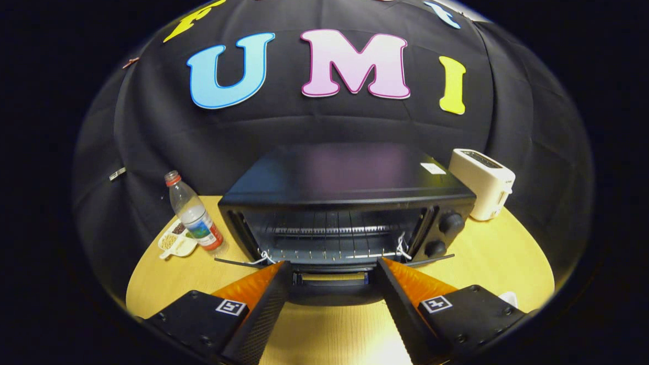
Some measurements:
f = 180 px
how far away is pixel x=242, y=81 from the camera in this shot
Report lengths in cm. 43.8 cm.
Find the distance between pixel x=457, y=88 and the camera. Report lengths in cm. 46.4 cm.
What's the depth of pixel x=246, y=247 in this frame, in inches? 8.1 in.
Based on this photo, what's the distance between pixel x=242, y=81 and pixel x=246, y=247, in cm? 55.3 cm.
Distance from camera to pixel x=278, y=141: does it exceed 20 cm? Yep.
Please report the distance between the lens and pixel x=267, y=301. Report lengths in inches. 3.1 in.
